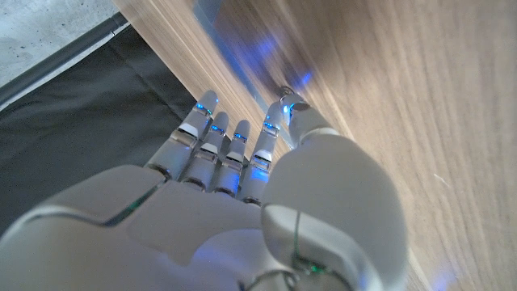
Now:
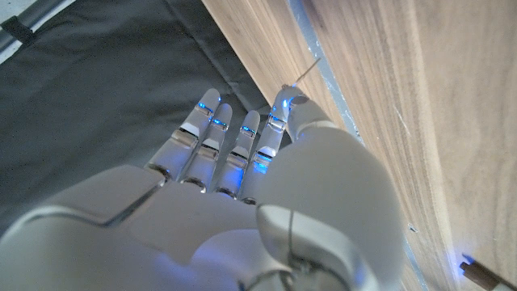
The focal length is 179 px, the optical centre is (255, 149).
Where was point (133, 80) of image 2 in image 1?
[104, 148]
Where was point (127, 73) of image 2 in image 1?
[97, 142]
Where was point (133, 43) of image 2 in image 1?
[105, 113]
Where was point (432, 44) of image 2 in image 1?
[354, 127]
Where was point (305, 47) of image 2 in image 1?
hidden
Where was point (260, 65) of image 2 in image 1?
[230, 125]
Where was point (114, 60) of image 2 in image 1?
[84, 131]
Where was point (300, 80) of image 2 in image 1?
hidden
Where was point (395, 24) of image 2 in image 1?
[325, 111]
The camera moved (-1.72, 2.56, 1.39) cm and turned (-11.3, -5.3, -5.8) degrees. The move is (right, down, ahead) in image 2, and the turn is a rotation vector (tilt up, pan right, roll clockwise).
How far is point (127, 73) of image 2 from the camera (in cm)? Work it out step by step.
In image 1: (97, 142)
Lens distortion: small, but non-square pixels can throw off triangulation
Estimated depth ≈ 35.6 cm
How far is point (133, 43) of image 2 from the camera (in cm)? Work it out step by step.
In image 1: (105, 113)
Lens distortion: small, but non-square pixels can throw off triangulation
Estimated depth ≈ 34.8 cm
